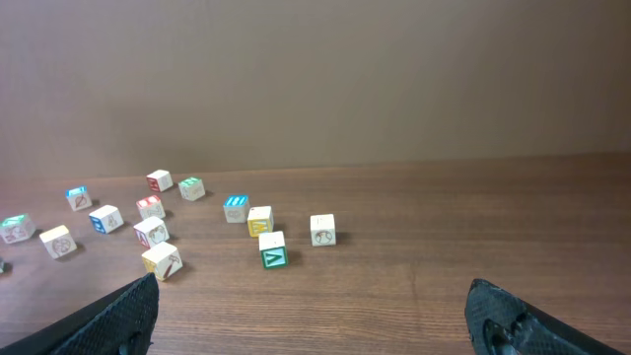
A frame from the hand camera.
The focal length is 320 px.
If a scanner swept across the photo starting from its right edge, which would it reach first, the green-faced cube @ x=272, y=249 or the small wooden cube @ x=161, y=257?
the green-faced cube

For an arm entering from the left edge of the camera's view, which of the small wooden cube @ x=161, y=257 or the green-faced cube @ x=272, y=249 is first in line?
the small wooden cube

